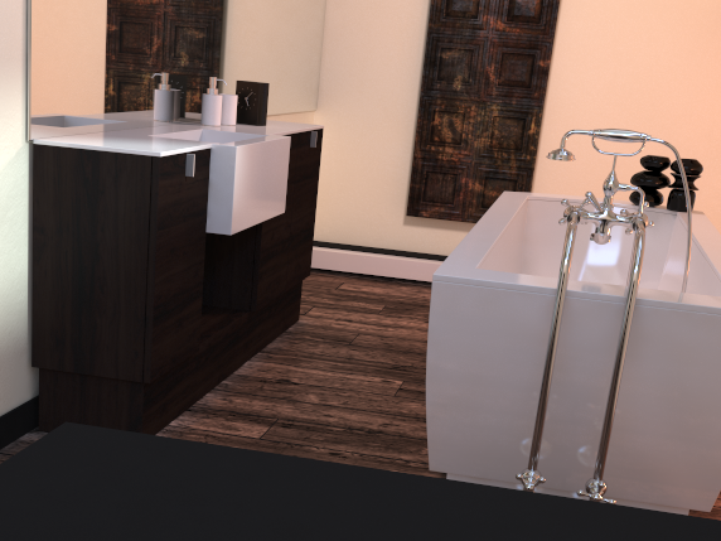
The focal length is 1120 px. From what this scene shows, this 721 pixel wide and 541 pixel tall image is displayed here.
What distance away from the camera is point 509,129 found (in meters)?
5.90

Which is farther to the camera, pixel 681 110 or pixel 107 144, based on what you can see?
pixel 681 110

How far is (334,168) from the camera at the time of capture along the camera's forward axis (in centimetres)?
620

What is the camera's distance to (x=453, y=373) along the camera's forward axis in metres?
2.76

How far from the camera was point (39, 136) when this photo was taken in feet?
10.1

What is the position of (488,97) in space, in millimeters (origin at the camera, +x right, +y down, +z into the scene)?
(665, -892, 5919)

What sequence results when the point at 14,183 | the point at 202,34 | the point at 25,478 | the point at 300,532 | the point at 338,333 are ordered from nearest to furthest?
the point at 300,532 → the point at 25,478 → the point at 14,183 → the point at 202,34 → the point at 338,333

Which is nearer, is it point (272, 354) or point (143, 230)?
point (143, 230)

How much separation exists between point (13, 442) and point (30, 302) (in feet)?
1.32

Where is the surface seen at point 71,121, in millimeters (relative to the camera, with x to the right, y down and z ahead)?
(-835, -427, 3268)

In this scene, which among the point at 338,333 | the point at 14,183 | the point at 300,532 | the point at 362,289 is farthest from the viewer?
the point at 362,289

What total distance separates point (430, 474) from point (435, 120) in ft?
10.3

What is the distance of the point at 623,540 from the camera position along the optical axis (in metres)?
0.90

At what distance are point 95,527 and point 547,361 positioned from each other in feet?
6.18

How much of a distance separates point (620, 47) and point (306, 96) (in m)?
1.62

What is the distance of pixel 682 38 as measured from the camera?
5733 millimetres

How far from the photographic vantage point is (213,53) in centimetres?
441

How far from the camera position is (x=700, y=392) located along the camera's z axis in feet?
8.64

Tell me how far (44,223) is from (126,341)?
1.28 ft

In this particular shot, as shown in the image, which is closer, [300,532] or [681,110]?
[300,532]

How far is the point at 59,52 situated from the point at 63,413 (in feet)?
3.34

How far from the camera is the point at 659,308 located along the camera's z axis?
8.42 ft

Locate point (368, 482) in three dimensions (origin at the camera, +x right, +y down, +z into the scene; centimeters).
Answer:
(1, 19, 98)
